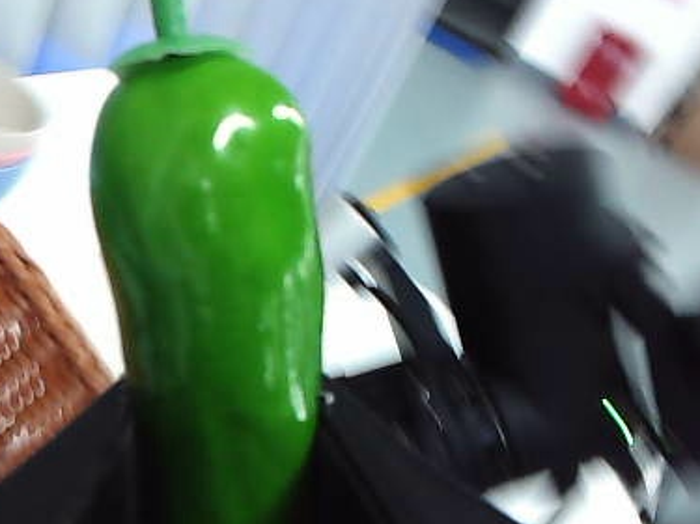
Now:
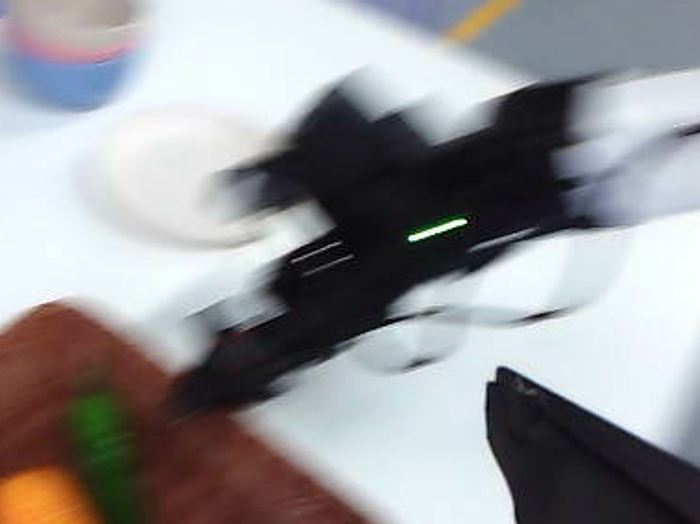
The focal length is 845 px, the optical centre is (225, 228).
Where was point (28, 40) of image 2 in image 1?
out of view
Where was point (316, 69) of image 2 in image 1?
hidden
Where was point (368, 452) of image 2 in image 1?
out of view
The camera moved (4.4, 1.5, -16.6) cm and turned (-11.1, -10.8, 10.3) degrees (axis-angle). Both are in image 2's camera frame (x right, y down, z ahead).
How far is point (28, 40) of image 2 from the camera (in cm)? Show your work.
Match in image 1: out of view, so can't triangulate
Estimated depth ≈ 80.8 cm
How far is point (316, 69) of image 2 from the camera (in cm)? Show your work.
Match in image 1: hidden, so can't triangulate
Estimated depth ≈ 100.2 cm
